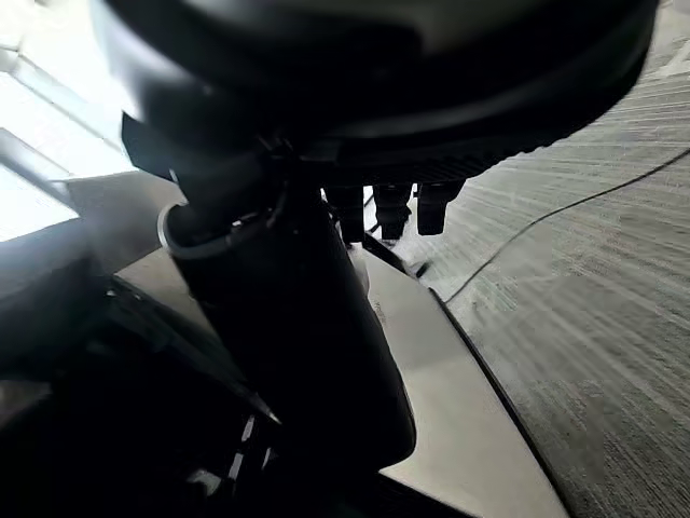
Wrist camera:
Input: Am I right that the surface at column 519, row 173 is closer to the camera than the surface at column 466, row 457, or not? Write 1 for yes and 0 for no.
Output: 0
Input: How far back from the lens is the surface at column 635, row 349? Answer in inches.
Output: Around 18.9 in.
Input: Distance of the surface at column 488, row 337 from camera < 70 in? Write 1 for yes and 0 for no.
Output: 1
